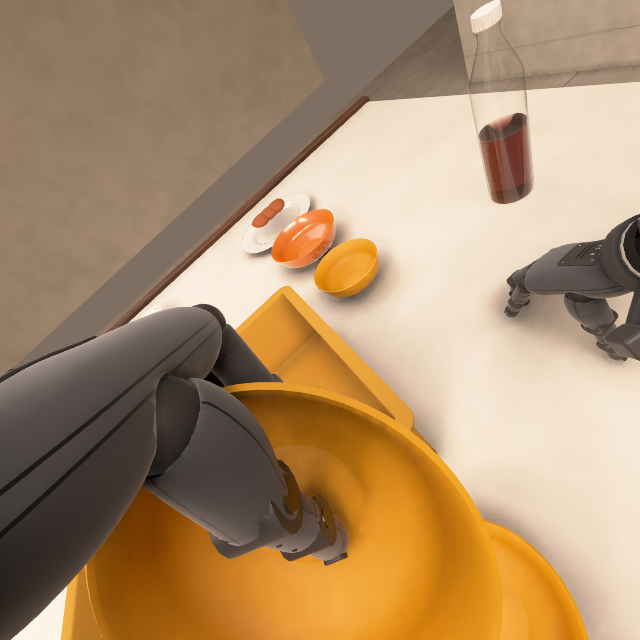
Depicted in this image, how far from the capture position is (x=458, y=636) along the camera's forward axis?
109 mm

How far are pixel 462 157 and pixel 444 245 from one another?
27.2 cm

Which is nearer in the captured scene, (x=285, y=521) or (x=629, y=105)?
(x=285, y=521)

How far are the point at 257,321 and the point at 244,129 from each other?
4992 mm

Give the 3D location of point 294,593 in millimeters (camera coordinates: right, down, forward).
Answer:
(-12, 125, 148)

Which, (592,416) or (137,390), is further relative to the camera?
(592,416)

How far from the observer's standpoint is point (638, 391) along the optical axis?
33.6 cm

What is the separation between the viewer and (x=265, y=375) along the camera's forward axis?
0.144m

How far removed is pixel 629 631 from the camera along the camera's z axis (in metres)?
0.255

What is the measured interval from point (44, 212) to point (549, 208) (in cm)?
532.7

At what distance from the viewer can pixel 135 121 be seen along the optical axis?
402.5cm

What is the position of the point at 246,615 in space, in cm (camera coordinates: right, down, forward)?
(-3.3, 13.3, 14.4)

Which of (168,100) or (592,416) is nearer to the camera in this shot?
(592,416)

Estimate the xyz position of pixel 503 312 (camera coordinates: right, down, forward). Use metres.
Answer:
(0.263, -0.011, 0.462)

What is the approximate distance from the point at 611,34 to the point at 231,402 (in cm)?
265.3

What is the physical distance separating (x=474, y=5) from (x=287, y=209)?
88.08 inches

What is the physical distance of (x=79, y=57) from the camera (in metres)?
3.554

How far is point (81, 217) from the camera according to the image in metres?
4.231

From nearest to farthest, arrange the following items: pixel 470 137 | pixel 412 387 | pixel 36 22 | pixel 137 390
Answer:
pixel 137 390, pixel 412 387, pixel 470 137, pixel 36 22

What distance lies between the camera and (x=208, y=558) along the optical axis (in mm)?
147

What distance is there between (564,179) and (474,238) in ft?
0.550

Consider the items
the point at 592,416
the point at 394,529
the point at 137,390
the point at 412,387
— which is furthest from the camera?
the point at 412,387

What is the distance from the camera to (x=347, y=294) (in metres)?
0.611
